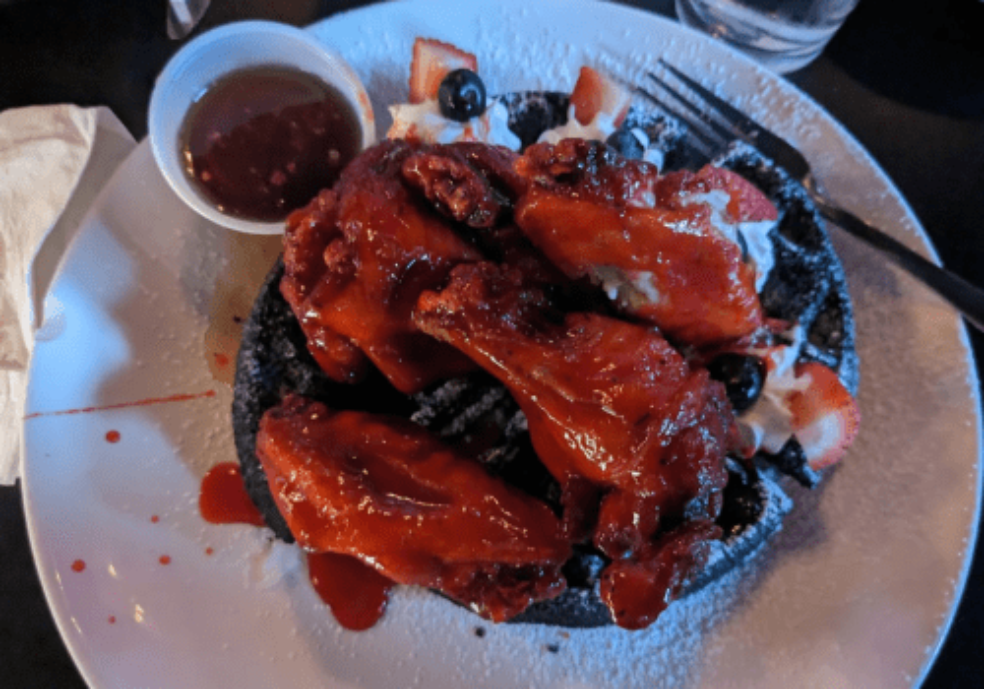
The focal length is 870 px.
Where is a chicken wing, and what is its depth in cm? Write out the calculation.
Location: (410, 506)
Endpoints: (260, 432), (563, 585)
Size in the image = sqrt((563 - 260)^2 + (585 - 432)^2) = 339 px
True size: about 8.6 cm
Distance from the camera = focal length * true size / size in the image = 870 * 8.6 / 339 = 22.1 cm
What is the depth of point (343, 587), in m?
0.282
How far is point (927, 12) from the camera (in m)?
0.347
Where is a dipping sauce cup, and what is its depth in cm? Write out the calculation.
Location: (256, 123)
Endpoints: (154, 158), (361, 85)
Size in the image = sqrt((361 - 154)^2 + (158 - 85)^2) = 219 px
True size: about 7.2 cm
Distance from the camera = focal length * true size / size in the image = 870 * 7.2 / 219 = 28.6 cm
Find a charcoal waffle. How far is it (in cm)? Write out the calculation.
Location: (498, 412)
Endpoints: (233, 430), (853, 323)
Size in the image = sqrt((853 - 233)^2 + (430 - 323)^2) = 629 px
True size: about 18.5 cm
Distance from the camera = focal length * true size / size in the image = 870 * 18.5 / 629 = 25.6 cm
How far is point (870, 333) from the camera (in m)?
0.299
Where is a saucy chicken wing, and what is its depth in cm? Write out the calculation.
Location: (597, 406)
Endpoints: (455, 268), (715, 528)
Size in the image = sqrt((715 - 455)^2 + (528 - 268)^2) = 368 px
True size: about 8.8 cm
Distance from the camera = focal length * true size / size in the image = 870 * 8.8 / 368 = 20.8 cm
